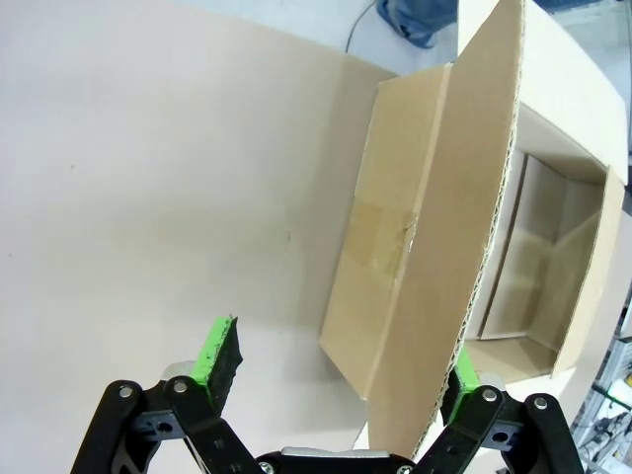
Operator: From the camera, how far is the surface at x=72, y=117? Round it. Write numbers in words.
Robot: twenty-two centimetres
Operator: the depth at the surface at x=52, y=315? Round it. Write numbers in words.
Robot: twenty-five centimetres
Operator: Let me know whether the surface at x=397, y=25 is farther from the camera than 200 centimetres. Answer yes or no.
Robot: no
